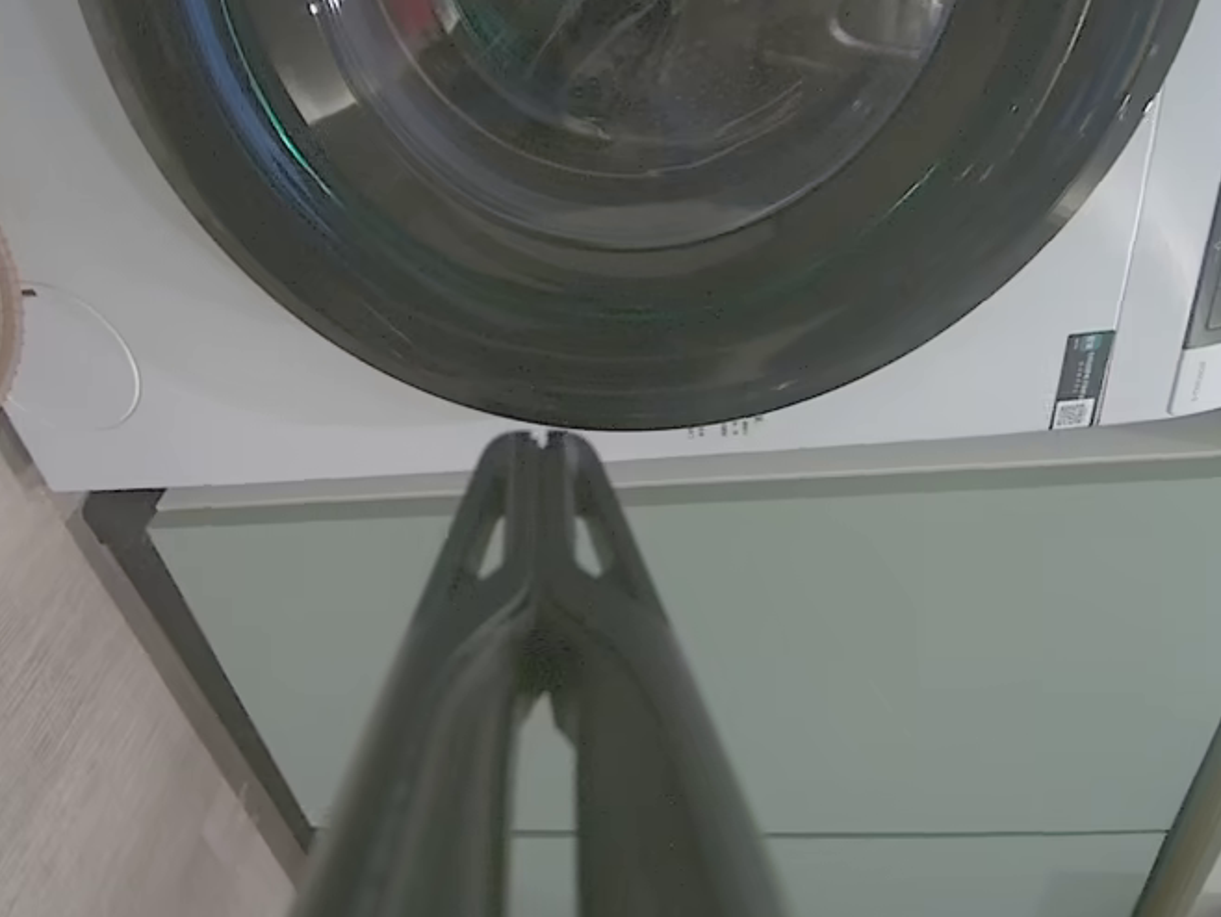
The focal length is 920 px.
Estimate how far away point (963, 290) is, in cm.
44.0
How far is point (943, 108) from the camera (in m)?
0.422
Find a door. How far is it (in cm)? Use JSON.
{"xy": [642, 320], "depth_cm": 47.4}
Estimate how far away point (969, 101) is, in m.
0.416
